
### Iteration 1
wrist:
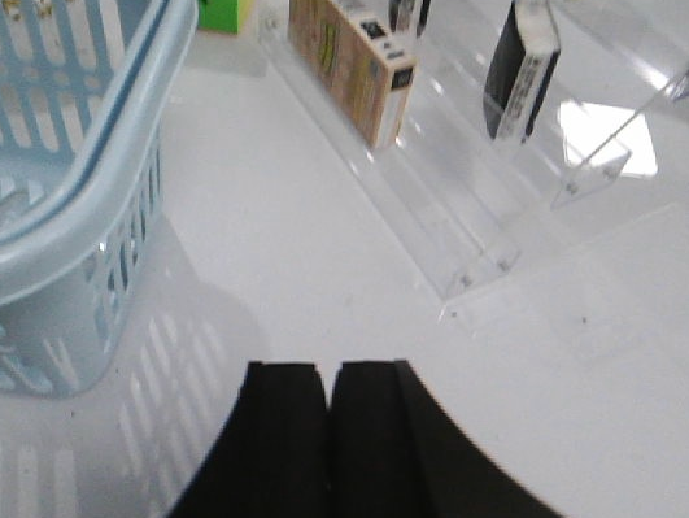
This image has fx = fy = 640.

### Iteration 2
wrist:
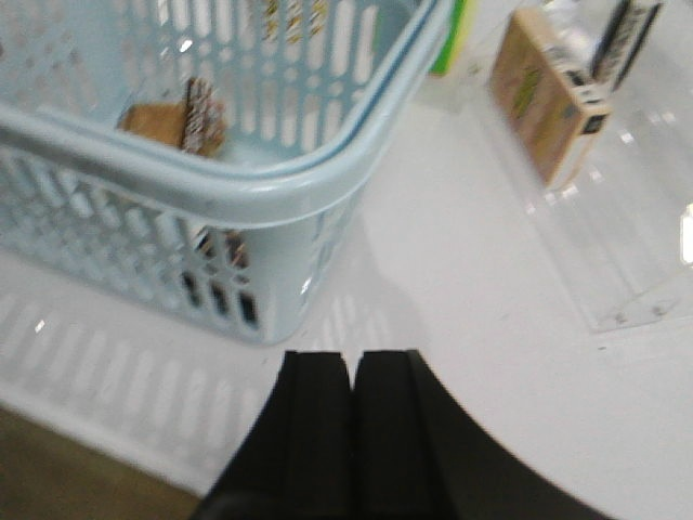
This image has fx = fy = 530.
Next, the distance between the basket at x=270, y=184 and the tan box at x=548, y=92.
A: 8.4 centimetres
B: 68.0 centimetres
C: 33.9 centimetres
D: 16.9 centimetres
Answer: C: 33.9 centimetres
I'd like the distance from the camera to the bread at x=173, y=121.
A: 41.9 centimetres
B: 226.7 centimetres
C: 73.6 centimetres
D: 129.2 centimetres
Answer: A: 41.9 centimetres
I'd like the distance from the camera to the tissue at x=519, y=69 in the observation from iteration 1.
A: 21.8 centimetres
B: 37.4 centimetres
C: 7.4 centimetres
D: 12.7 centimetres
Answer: B: 37.4 centimetres
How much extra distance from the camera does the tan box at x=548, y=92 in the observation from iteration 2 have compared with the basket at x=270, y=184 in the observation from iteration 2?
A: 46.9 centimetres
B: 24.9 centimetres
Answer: B: 24.9 centimetres
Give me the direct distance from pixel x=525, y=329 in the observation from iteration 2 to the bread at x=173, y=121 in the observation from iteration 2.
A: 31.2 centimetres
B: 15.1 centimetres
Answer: A: 31.2 centimetres
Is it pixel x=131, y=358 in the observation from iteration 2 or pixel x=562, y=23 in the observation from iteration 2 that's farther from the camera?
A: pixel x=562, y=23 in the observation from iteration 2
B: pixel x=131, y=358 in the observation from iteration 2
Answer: A: pixel x=562, y=23 in the observation from iteration 2
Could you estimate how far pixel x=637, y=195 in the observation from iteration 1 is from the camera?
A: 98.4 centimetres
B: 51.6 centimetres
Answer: B: 51.6 centimetres
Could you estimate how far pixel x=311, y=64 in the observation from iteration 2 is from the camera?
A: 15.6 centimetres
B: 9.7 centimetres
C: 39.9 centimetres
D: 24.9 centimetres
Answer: C: 39.9 centimetres
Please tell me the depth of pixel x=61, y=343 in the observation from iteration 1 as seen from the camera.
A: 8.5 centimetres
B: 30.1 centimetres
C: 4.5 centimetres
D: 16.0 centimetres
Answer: B: 30.1 centimetres
